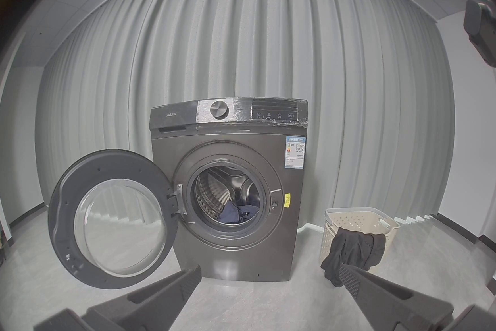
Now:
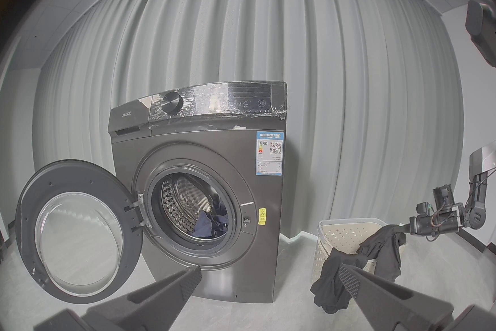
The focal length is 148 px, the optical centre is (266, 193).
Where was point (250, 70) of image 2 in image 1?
[263, 80]
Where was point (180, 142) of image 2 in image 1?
[224, 141]
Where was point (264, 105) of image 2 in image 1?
[293, 117]
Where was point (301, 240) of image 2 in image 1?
[307, 231]
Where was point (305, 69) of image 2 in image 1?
[312, 80]
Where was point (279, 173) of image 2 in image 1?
[301, 167]
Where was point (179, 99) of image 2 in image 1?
[226, 107]
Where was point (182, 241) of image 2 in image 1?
[212, 226]
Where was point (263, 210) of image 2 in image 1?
[288, 194]
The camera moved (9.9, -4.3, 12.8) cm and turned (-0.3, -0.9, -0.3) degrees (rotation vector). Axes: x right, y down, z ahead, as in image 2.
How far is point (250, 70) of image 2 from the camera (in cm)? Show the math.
In image 1: (263, 80)
Lens distortion: too large to triangulate
Depth by eye ~ 74.8 cm
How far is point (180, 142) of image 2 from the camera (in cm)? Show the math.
In image 1: (224, 141)
Lens distortion: too large to triangulate
Depth by eye ~ 35.9 cm
